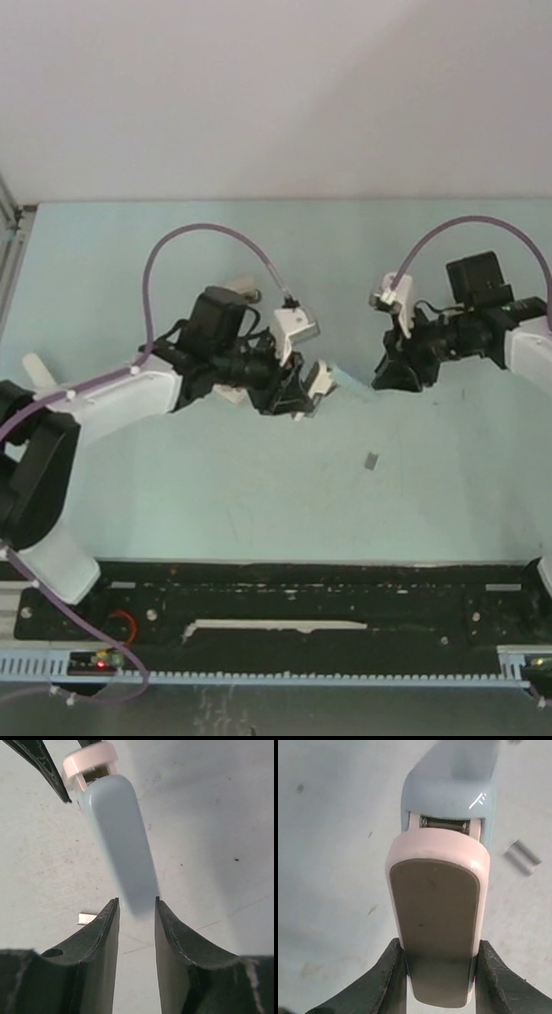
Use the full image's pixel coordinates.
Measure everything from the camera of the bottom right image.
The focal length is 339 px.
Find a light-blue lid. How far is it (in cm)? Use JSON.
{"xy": [451, 786], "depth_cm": 9.4}
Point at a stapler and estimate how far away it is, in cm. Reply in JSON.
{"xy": [438, 885], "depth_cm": 9.3}
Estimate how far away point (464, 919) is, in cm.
10.3
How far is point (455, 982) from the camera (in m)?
0.134
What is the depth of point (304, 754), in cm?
23.4
